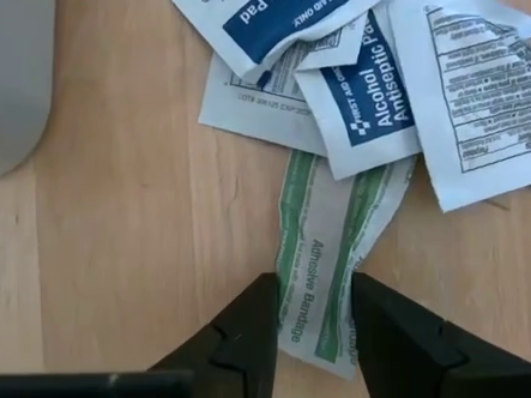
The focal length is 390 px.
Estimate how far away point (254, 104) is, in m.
0.09
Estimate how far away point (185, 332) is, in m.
0.10
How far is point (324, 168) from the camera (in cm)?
9.2
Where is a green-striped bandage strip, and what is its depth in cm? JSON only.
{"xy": [321, 269], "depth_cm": 9.4}
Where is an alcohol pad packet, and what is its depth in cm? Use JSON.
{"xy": [379, 97], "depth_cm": 8.5}
